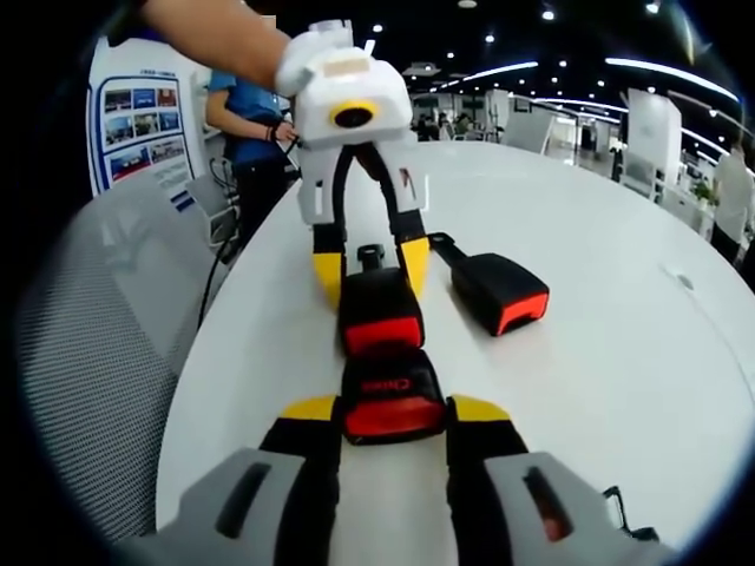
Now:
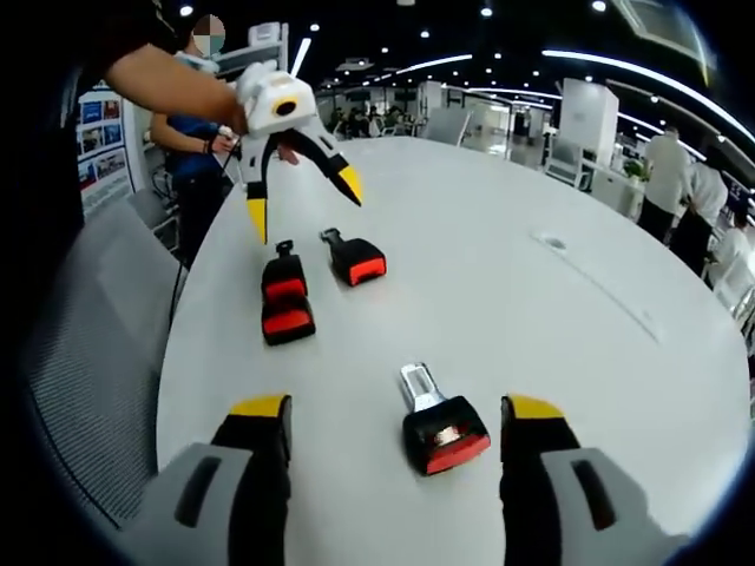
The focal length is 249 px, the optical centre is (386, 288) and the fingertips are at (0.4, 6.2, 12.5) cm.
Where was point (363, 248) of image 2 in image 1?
[514, 273]
